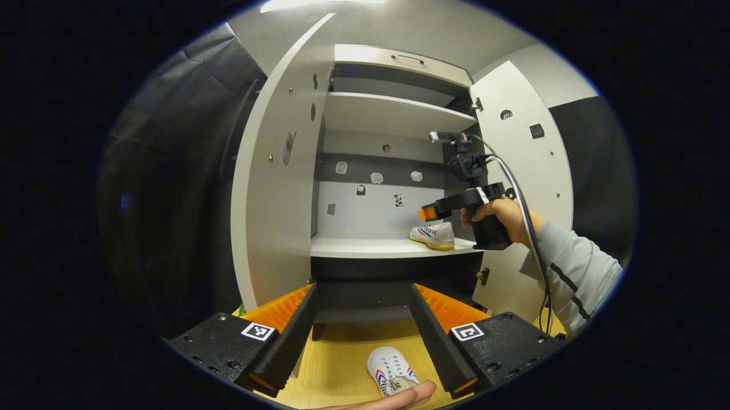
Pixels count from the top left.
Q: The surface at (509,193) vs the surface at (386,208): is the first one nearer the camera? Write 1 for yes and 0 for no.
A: 1
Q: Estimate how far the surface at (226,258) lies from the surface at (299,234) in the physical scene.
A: Looks like 62.1cm.
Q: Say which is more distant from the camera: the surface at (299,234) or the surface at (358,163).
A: the surface at (358,163)
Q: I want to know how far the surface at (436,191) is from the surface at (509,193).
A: approx 34.5cm
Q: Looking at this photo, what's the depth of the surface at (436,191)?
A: 66.4cm, roughly.
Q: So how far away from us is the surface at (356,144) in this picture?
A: 63.0cm or so.
